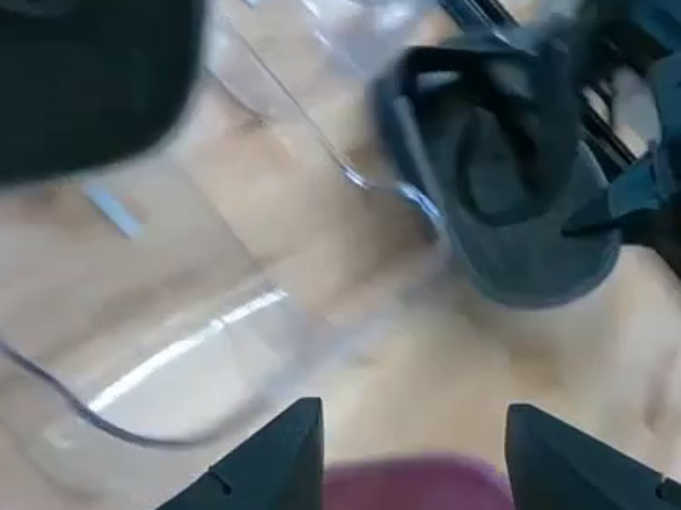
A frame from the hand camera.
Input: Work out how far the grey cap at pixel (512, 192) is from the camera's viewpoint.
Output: 40.6 cm or so.
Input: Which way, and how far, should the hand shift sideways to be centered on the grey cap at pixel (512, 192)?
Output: Roughly 8.7 cm right for the grey cap at pixel (512, 192).
